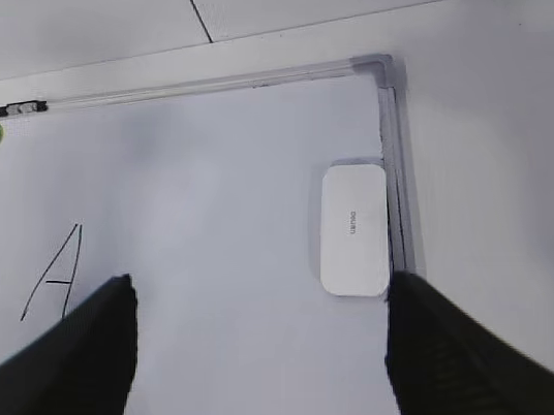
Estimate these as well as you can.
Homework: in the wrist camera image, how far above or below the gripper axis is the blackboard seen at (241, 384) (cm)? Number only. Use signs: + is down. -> +27.7
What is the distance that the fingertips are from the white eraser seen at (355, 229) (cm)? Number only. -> 36.2
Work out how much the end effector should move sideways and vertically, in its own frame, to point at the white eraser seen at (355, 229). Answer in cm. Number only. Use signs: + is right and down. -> +9.5, +14.7
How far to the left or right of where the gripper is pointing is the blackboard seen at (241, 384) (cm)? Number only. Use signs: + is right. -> -1.2
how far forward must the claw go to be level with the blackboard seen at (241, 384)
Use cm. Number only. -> 25.8
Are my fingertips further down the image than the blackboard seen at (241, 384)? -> no
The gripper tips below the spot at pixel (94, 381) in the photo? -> no
